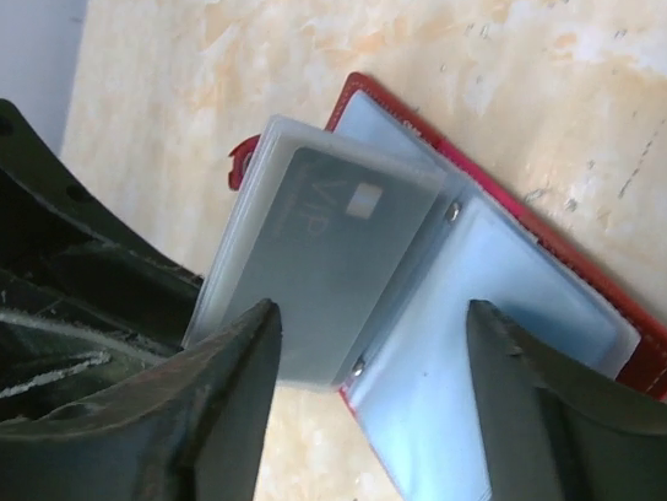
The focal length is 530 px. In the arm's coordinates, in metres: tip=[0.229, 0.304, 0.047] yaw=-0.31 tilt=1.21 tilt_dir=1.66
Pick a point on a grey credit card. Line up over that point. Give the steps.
Grey credit card: pixel (324, 244)
Where the gripper would land: (440, 311)
Error right in the picture: about -0.017 m
Error up in the picture: about 0.020 m
Picture right, in the arm's axes = (cos(yaw), sin(yaw)) = (cos(-0.31), sin(-0.31)) = (0.952, -0.305)
Picture up, in the arm's axes = (-sin(yaw), cos(yaw)) = (0.305, 0.952)
Move = error right * picture right + error up * picture up = -0.017 * (0.952, -0.305) + 0.020 * (0.305, 0.952) = (-0.010, 0.024) m
New position = tip + move = (0.229, 0.304) + (-0.010, 0.024) = (0.219, 0.328) m
Length of the move = sqrt((-0.010)^2 + 0.024^2) = 0.026 m
Lined up before the move (within 0.02 m)? 0.026 >= 0.02, so no
